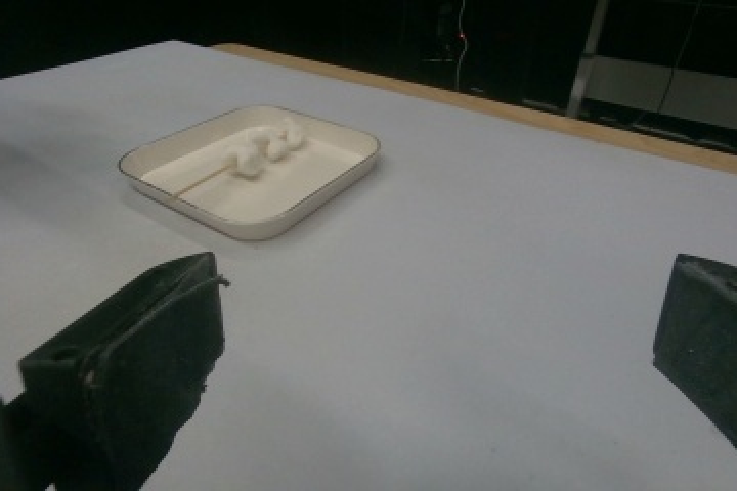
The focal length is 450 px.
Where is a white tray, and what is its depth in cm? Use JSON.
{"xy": [252, 207], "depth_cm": 30.2}
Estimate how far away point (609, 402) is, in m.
0.19
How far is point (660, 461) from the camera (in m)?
0.17
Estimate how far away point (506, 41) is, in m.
1.71
